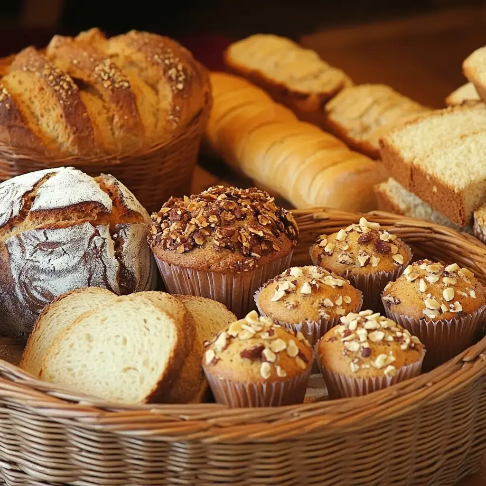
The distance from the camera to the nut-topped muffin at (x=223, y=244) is 785 mm.
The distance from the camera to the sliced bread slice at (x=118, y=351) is 705 mm.
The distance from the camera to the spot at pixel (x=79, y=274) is 806 mm.
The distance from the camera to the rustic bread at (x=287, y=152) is 1093 mm.
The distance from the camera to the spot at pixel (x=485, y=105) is 1024 mm.
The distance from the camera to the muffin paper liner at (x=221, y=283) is 803 mm.
